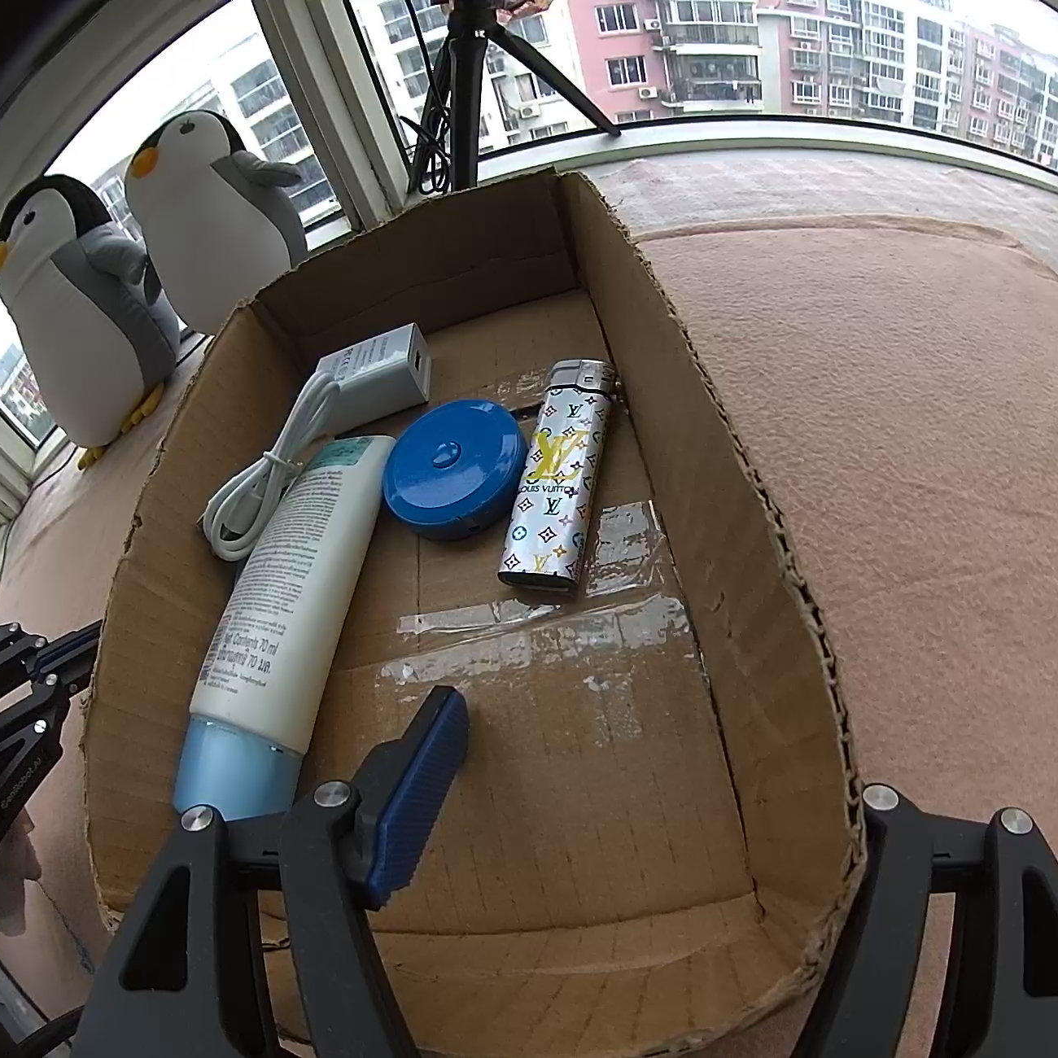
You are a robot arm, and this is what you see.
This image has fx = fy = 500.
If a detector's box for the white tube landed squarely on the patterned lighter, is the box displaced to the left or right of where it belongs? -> Right
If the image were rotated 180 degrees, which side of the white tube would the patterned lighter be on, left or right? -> Left
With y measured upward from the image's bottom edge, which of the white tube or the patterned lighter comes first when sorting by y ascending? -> The white tube
